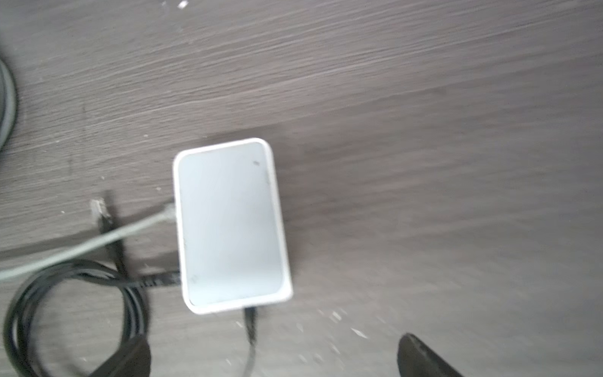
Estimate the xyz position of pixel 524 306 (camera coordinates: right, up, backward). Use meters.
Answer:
(0.140, -0.071, -0.173)

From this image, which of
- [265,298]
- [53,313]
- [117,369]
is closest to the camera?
[117,369]

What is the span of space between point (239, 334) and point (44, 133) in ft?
0.804

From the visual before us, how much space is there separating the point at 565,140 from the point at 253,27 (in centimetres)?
24.4

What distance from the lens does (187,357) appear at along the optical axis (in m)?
0.173

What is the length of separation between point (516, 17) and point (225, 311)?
0.300 meters

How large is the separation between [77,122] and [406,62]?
11.26 inches

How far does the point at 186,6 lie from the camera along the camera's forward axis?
0.766 ft

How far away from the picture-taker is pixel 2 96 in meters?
0.225

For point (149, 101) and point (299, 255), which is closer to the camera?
point (299, 255)

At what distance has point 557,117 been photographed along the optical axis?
19.8cm

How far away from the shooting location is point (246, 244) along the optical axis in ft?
0.546

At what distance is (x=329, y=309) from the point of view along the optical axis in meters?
0.177

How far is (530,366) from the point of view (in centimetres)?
16.7

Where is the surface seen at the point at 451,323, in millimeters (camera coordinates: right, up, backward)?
(96, -82, -172)

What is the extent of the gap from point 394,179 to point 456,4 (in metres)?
0.141

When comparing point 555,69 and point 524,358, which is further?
point 555,69

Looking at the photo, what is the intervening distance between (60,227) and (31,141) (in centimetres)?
8.6

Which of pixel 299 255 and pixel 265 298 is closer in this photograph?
pixel 265 298

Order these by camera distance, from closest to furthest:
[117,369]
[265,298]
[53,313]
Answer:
1. [117,369]
2. [265,298]
3. [53,313]

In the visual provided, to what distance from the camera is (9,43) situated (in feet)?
0.779

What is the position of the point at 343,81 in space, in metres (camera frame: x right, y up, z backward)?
(0.032, 0.079, -0.210)

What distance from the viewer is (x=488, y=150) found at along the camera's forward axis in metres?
0.195
